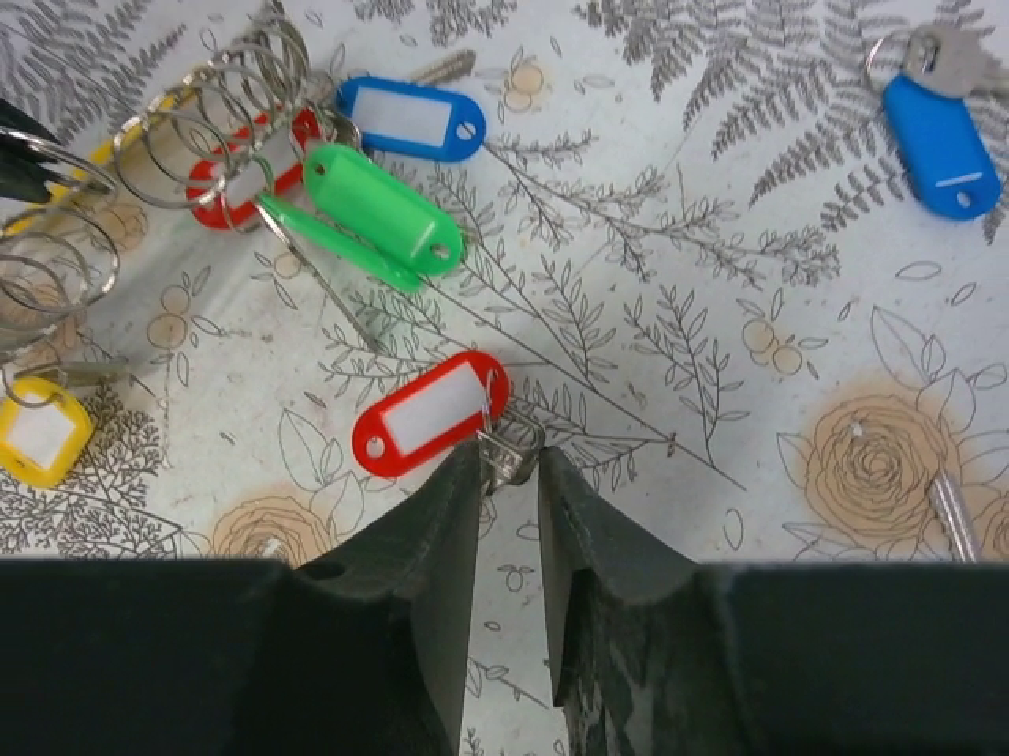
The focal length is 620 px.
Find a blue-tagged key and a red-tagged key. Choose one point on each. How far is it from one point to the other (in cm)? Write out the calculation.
Blue-tagged key: pixel (954, 180), depth ~ 17.1 cm
Red-tagged key: pixel (435, 410), depth ~ 17.4 cm
Gap across the image ~ 15.9 cm
Depth gap = 17.4 - 17.1 = 0.3 cm
Straight-line distance = sqrt(gap across the image**2 + depth gap**2) = sqrt(15.9**2 + 0.3**2) = 15.9 cm
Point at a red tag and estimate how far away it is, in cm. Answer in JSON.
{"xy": [306, 134], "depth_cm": 18.3}
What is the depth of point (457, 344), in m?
0.179
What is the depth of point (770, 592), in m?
0.033
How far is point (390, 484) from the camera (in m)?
0.175
